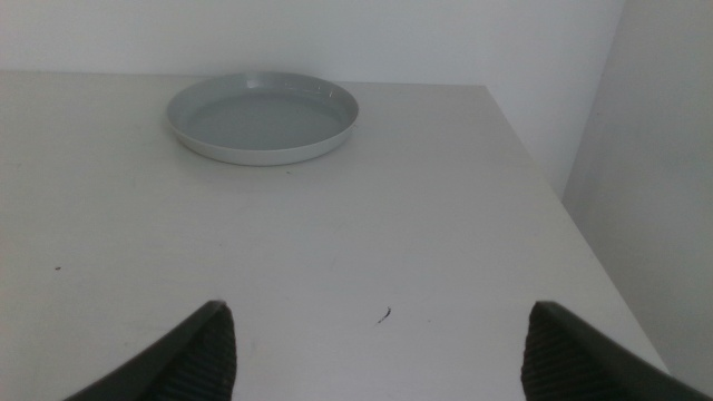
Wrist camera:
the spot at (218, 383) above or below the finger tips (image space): Below.
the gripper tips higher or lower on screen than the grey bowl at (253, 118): Lower.
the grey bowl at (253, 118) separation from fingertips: 43.5cm.
